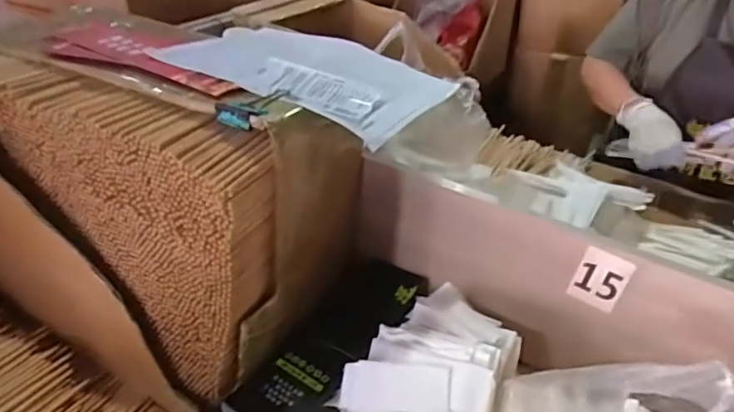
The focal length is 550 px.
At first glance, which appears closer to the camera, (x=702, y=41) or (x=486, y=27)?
(x=702, y=41)

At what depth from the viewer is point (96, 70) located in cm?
51.5

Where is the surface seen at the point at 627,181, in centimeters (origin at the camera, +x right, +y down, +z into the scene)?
(49.8, -4.7, 104.4)

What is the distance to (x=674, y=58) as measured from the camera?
1025 mm

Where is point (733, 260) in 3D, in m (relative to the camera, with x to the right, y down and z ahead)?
(0.523, 0.078, 0.777)

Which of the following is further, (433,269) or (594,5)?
(594,5)

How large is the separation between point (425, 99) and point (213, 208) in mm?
253

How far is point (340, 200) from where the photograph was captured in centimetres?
63.1

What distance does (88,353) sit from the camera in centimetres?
58.7

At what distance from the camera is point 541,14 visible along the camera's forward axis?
154.6cm

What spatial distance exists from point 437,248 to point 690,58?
2.278ft

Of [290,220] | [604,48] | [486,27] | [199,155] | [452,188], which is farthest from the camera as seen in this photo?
[486,27]

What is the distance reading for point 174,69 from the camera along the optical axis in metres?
0.542

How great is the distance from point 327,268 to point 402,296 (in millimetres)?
104

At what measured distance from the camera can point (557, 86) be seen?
63.27 inches

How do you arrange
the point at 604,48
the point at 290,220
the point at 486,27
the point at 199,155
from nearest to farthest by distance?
the point at 199,155 < the point at 290,220 < the point at 604,48 < the point at 486,27

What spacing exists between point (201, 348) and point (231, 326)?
42 millimetres

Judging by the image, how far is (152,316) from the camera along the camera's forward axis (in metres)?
0.550

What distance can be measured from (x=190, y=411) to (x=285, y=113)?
30.5cm

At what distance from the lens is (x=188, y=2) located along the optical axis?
43.94 inches

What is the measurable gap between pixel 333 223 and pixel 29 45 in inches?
14.80

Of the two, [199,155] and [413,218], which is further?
[413,218]

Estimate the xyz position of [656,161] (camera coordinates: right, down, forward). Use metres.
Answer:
(0.500, -0.077, 0.944)
